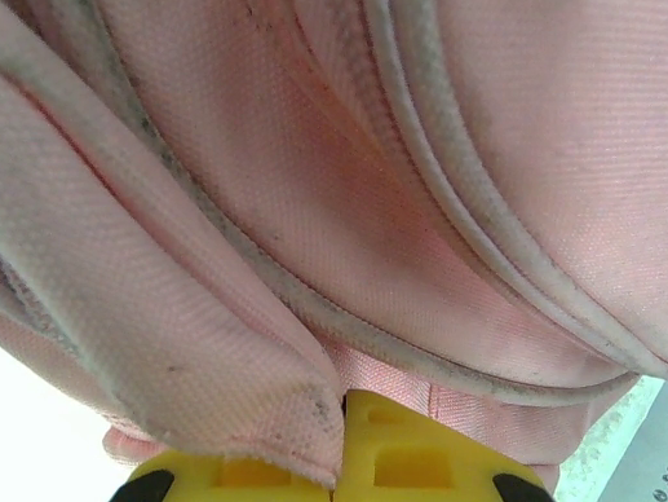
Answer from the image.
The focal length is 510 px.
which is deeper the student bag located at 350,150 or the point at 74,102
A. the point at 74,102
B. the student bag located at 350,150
B.
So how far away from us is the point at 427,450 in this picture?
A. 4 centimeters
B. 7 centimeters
B.
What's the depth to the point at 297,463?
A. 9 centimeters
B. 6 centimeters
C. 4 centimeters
B.
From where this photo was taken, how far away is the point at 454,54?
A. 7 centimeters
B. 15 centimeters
A.
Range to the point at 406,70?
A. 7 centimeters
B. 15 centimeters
A.
